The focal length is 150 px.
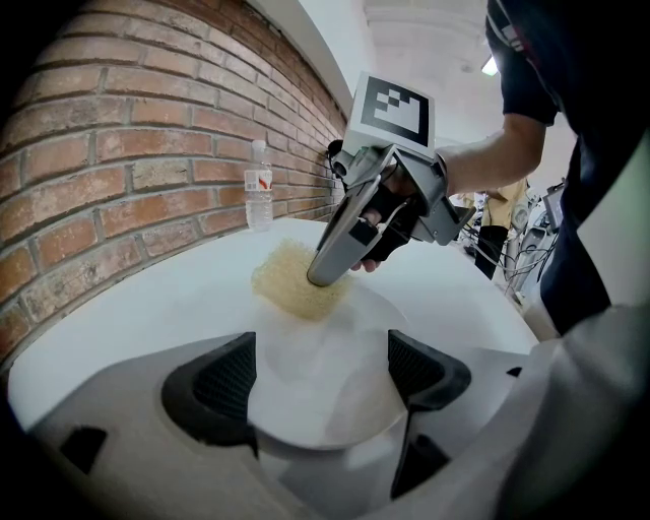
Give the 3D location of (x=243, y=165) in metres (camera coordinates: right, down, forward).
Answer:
(-0.221, -0.259, 0.342)

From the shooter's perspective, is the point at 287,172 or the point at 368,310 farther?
the point at 287,172

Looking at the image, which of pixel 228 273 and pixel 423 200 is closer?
pixel 423 200

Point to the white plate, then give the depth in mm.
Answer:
(339, 340), 124 mm

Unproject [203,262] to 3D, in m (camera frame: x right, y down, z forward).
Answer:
(-0.211, 0.002, 0.224)

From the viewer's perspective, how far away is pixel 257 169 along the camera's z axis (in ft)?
1.042

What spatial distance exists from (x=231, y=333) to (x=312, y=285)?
0.293 feet

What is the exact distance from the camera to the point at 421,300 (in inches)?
6.94

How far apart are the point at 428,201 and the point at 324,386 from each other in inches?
6.40

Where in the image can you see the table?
[153, 305]

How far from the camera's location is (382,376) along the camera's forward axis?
9.4 centimetres

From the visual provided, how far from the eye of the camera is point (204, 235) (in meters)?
0.295

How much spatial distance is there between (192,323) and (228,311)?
39 millimetres

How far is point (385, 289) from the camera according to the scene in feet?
0.640

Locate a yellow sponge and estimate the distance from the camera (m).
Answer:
(288,289), 0.147 m

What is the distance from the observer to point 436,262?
11.26 inches

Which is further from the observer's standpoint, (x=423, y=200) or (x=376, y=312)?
(x=376, y=312)

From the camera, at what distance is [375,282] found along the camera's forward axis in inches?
8.25

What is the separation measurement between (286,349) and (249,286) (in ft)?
0.338

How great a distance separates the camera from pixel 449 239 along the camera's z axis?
0.448 feet
